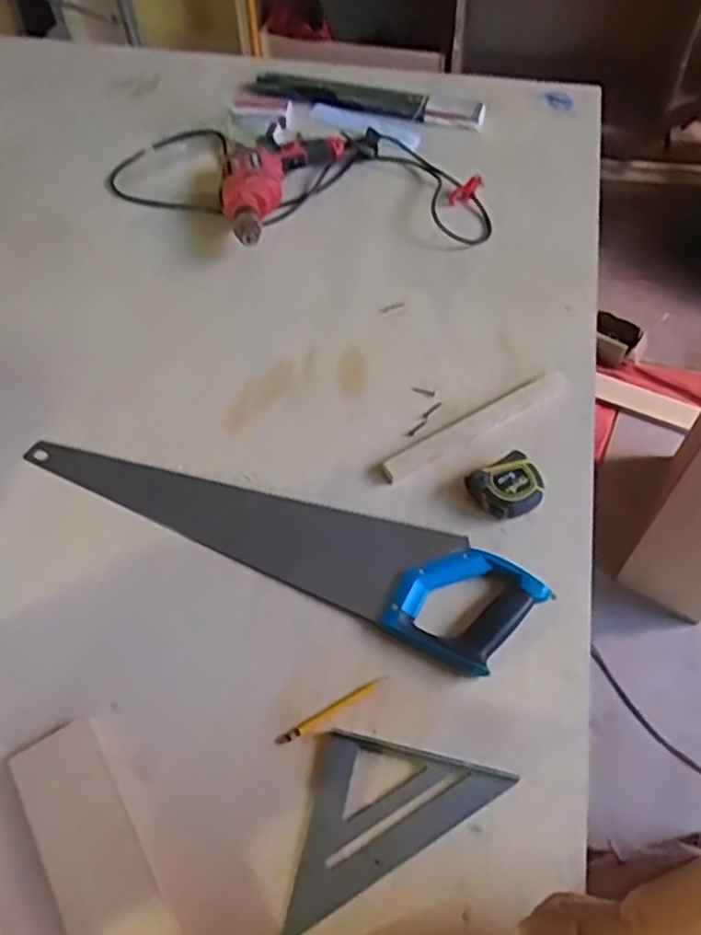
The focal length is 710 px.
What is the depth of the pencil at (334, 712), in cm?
70.8
